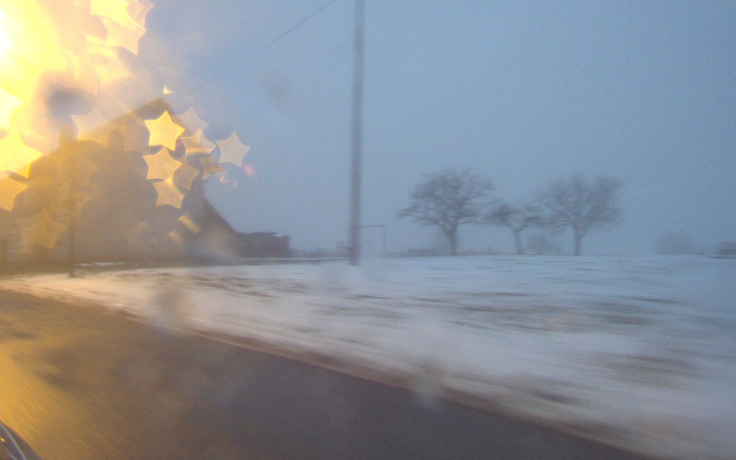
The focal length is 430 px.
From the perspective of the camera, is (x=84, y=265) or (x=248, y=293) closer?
(x=248, y=293)

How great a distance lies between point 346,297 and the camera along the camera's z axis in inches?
351

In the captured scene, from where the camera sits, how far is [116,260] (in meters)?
26.9

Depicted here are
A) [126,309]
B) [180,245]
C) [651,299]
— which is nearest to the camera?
[651,299]

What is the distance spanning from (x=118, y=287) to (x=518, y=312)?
11.4 meters

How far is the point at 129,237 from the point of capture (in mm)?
27616

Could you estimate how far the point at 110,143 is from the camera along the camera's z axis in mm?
27003

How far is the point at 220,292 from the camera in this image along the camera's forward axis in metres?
10.2

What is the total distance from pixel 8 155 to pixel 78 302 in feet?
35.4

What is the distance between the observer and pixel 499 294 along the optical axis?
28.9 feet

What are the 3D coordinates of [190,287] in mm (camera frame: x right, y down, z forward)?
(-4632, 1453, 11117)

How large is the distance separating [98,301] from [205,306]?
3.66 meters

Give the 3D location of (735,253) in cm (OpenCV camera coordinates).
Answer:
(3146, 200, 3760)

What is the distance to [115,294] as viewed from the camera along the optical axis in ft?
38.4

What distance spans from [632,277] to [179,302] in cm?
1304

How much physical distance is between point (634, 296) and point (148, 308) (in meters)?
10.4

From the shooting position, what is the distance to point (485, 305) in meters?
7.52

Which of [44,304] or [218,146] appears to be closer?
[218,146]

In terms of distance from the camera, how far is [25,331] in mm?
7834

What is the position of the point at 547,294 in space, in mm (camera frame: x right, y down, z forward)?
(3740, 1304, 9053)

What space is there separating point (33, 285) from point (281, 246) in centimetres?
2621

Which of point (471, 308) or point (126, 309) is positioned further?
point (126, 309)

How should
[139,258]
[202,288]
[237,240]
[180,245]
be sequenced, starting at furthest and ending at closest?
[237,240]
[180,245]
[139,258]
[202,288]
